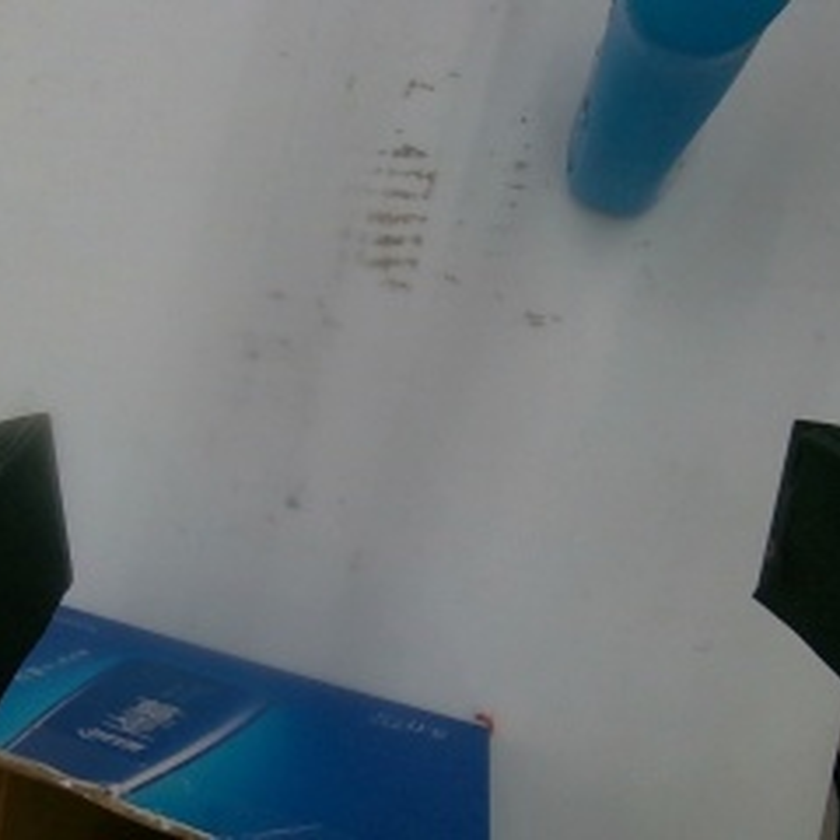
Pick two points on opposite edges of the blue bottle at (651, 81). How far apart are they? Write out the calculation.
Real span ≈ 4.2 cm
Edge pixels: (600, 47), (705, 117)
Apparent span = √((705 - 600)² + (117 - 47)²) = 126 px
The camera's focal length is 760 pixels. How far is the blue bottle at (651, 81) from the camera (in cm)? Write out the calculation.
Depth = focal length · real span / apparent span = 760 · 4.2 / 126 = 25.3 cm
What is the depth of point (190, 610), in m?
0.374
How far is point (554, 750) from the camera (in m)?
0.338
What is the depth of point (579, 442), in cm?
34.6
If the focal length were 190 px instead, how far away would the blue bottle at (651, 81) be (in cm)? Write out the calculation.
Depth = focal length · real span / apparent span = 190 · 4.2 / 126 = 6.3 cm
